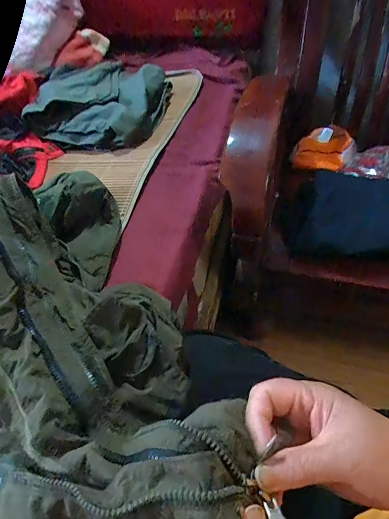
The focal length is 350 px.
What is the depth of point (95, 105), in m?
0.731
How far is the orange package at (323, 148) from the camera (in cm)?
88.3
